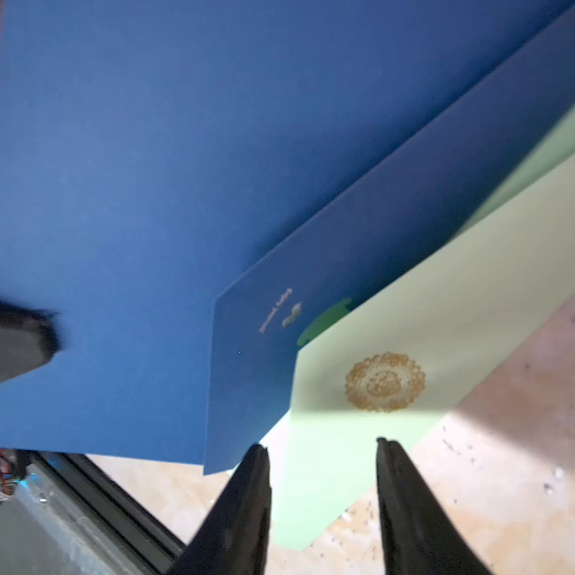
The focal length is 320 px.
To slide the navy envelope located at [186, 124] toward the gold emblem, which way do I push it, left or right, from the camera's view?
Answer:
Right.
If a tool must reach the navy envelope from the side facing the gold emblem, is that right or left, from the camera's view?
Answer:
Right.
If a horizontal line sweeps down the photo from its top edge, which would it touch first, the gold emblem or the navy envelope?
Answer:
The navy envelope.
To get the navy envelope sharp after focusing on the gold emblem, would the focus have to move farther out?
Answer:
No.
